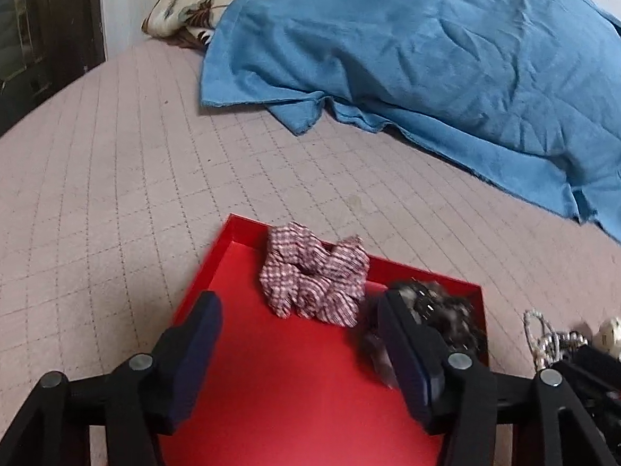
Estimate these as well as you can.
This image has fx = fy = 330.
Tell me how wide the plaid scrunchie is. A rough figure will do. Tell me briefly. Maybe 0.08 metres.
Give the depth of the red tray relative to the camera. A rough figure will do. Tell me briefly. 0.18 metres from the camera.
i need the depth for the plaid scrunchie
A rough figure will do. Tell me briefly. It's about 0.24 metres away.
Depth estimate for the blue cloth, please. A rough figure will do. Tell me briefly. Close to 0.40 metres.
